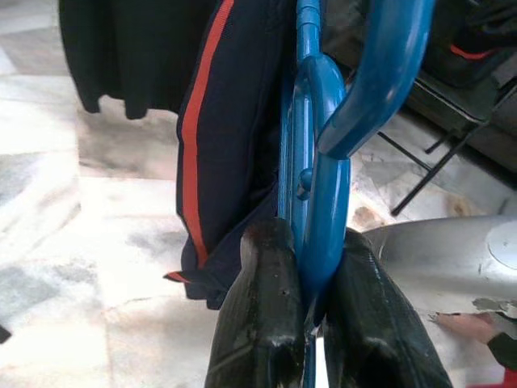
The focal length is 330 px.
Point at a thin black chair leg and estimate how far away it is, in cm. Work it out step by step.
Pixel: (435, 170)
Opposite edges: (392, 214), (476, 126)
Size in pixels = √((476 − 392)² + (214 − 126)²) = 122 px
Physical size ≈ 41.4 cm
Depth = focal length × physical size / size in pixels = 330 × 41.4 / 122 = 112.0 cm
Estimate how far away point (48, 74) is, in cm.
104.6
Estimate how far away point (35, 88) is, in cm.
100.6
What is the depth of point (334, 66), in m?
0.096
